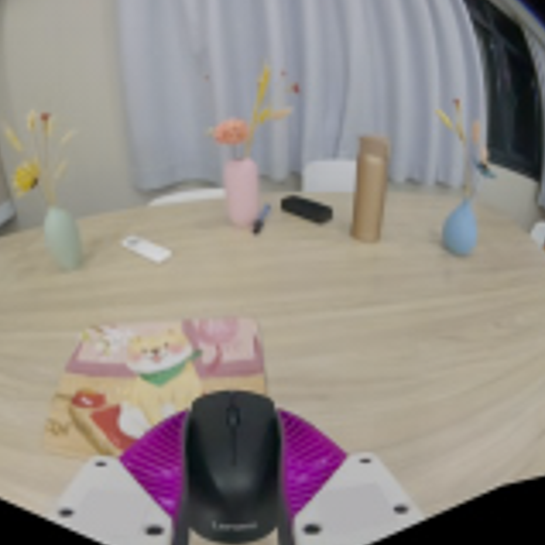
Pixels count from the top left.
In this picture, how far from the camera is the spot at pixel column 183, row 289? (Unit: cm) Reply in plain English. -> The z-distance from the camera to the spot at pixel column 183, row 289 is 45.7 centimetres.
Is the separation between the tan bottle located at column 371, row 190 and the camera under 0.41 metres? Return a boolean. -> False
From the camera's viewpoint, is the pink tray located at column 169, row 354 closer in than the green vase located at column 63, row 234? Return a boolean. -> True
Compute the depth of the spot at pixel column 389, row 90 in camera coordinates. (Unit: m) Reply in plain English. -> Seen from the camera, the spot at pixel column 389, row 90 lies at a depth of 1.052 metres.
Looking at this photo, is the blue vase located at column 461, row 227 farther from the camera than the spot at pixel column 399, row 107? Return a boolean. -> False
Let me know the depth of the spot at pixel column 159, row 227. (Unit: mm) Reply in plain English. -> The camera is separated from the spot at pixel column 159, row 227 by 657 millimetres.
